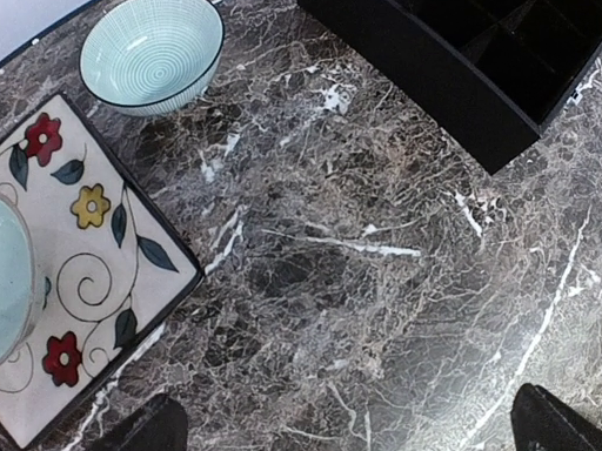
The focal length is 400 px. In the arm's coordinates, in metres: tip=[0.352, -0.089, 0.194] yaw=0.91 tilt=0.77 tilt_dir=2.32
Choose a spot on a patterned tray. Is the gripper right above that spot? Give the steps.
Patterned tray: at (118, 268)
Going straight down, the gripper lands at: (309, 372)
Offset right in the image ≈ -0.136 m
Offset up in the image ≈ 0.064 m
Image right, in the arm's axes = (cos(yaw), sin(yaw)) = (cos(0.91), sin(0.91)) = (0.614, 0.790)
Image up, in the arm's axes = (-sin(yaw), cos(yaw)) = (-0.790, 0.614)
Move = offset right × image right + offset up × image up = -0.136 × (0.614, 0.790) + 0.064 × (-0.790, 0.614) = (-0.134, -0.068) m
Goal = tip + move = (0.352, -0.089) + (-0.134, -0.068) = (0.218, -0.157) m
Length of the move = √((-0.134)² + (-0.068)²) = 0.150 m
Lined up (within 0.02 m)? 0.150 ≥ 0.02, so no
